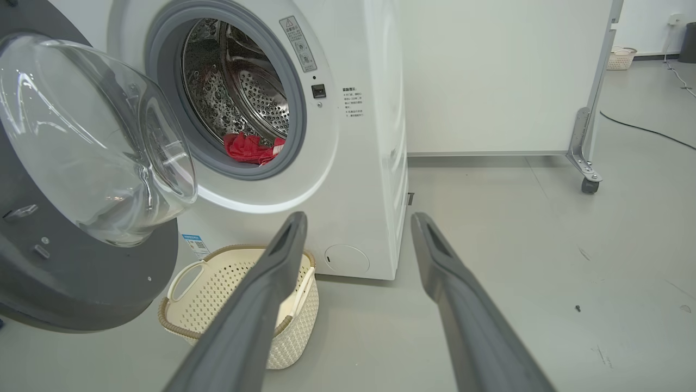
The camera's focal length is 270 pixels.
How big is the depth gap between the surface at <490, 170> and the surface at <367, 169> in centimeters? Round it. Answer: By about 56 cm.
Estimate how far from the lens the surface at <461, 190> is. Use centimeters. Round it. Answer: Looks like 96 cm.
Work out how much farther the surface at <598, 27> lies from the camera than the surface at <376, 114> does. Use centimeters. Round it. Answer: Just about 25 cm.
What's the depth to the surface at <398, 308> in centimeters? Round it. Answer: Maybe 60 cm.
